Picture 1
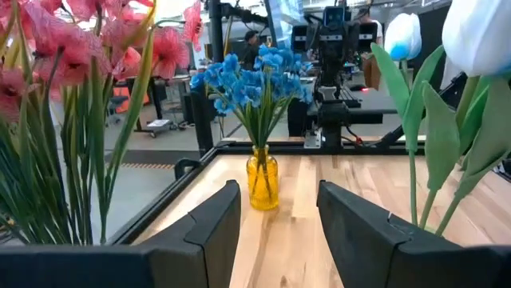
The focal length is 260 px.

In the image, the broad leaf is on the right.
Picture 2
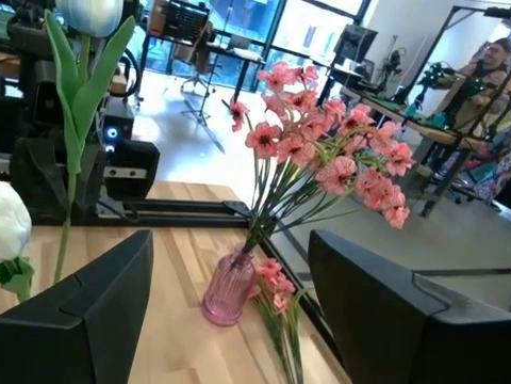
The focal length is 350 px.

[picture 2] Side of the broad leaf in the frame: left.
